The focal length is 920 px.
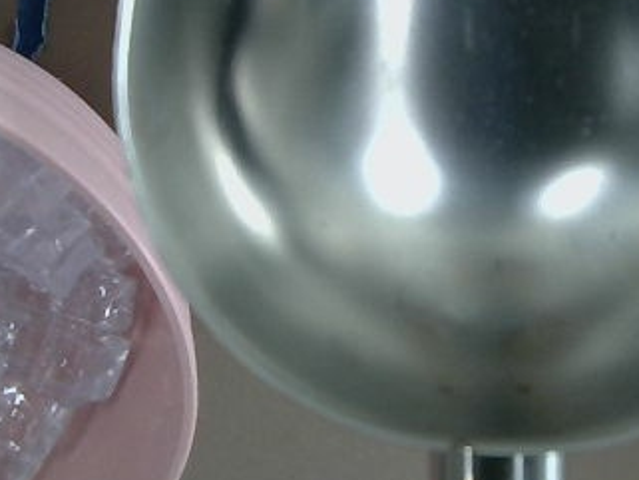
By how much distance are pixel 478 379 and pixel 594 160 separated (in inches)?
1.45

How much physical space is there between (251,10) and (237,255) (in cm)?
3.8

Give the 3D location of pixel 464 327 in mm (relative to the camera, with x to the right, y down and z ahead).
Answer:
(17, 10, 110)

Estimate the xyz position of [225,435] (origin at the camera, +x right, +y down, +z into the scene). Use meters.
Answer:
(-0.039, 0.083, 0.407)

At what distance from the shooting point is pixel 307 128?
126mm

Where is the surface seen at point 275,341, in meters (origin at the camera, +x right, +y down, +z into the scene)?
(-0.005, 0.012, 0.112)

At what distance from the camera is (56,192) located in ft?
0.827

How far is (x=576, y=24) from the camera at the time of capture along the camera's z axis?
127 mm

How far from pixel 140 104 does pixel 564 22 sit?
0.060 metres

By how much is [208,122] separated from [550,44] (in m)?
0.049

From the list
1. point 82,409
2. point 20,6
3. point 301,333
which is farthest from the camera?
point 82,409

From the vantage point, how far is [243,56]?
131 mm

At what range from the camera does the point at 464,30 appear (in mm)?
126

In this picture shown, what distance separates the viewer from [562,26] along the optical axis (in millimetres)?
127

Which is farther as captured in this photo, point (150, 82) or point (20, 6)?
point (20, 6)

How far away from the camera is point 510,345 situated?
0.108 metres

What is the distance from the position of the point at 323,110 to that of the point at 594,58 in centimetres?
3.9

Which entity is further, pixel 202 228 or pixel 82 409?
pixel 82 409

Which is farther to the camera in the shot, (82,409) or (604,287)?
(82,409)

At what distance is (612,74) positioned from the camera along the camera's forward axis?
0.413 feet

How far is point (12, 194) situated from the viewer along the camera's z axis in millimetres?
246

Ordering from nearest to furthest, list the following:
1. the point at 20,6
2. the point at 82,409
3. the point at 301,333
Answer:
the point at 301,333 < the point at 20,6 < the point at 82,409

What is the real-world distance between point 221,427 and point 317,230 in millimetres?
300
